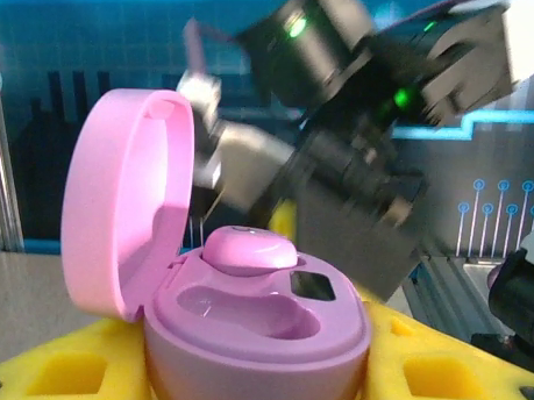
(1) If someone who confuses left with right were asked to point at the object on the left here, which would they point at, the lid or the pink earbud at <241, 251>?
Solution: The pink earbud
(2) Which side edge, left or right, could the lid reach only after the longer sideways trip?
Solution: Right
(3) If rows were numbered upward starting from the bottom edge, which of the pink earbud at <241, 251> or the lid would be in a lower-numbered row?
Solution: The pink earbud
